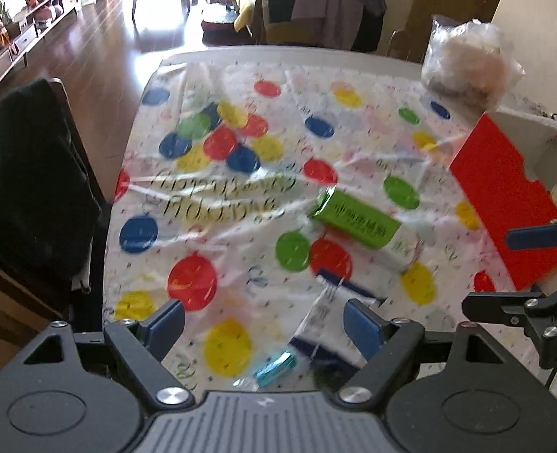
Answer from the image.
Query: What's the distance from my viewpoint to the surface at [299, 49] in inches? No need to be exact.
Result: 22 inches
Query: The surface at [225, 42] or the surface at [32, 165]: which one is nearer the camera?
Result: the surface at [32, 165]
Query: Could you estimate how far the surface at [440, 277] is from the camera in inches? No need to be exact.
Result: 12 inches
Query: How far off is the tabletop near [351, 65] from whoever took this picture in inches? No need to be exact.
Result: 22 inches
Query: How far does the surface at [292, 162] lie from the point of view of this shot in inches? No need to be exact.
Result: 14 inches
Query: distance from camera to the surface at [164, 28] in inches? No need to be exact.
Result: 94 inches
